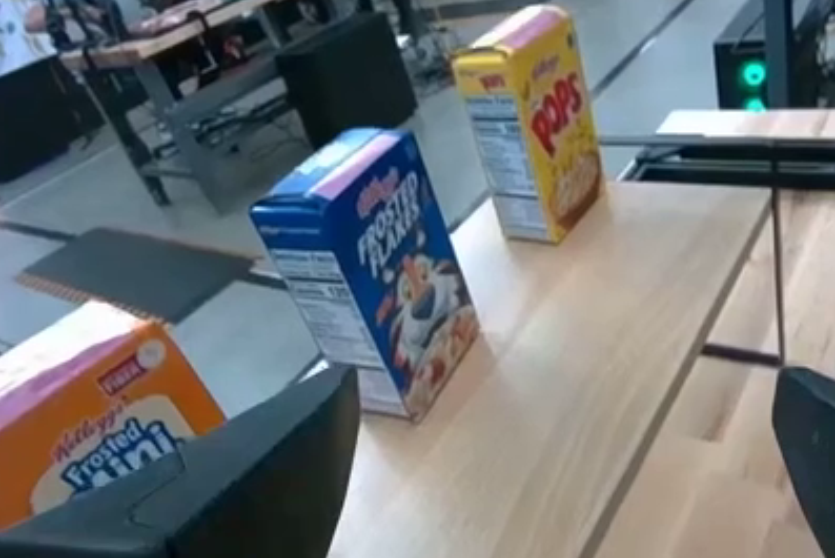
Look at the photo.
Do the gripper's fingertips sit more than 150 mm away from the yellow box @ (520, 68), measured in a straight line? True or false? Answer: true
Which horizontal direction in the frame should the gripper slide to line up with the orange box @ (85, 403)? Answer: left
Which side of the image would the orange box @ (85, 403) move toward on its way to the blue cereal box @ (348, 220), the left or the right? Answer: right
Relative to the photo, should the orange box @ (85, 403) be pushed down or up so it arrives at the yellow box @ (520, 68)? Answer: up
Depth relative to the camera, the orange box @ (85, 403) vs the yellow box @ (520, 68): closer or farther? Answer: closer
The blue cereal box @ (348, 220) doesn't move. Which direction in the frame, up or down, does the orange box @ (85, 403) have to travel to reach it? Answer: up
